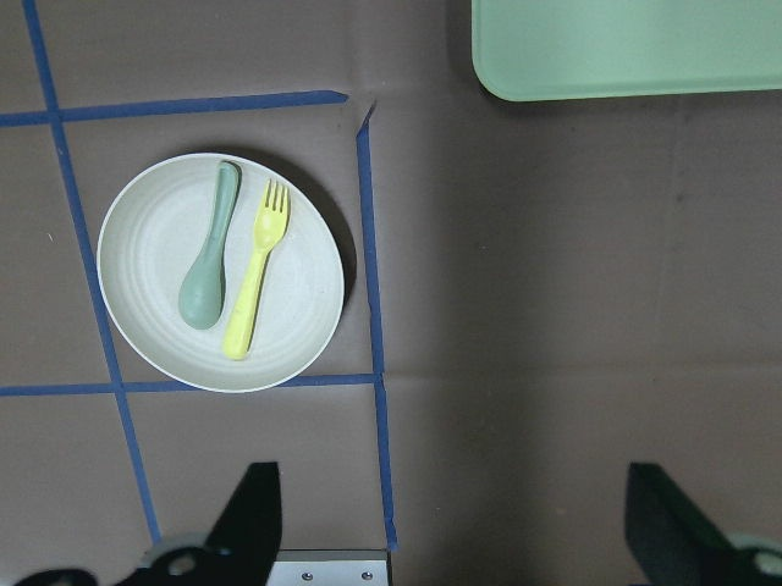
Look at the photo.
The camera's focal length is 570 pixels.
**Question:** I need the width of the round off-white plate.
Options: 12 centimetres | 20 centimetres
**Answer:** 20 centimetres

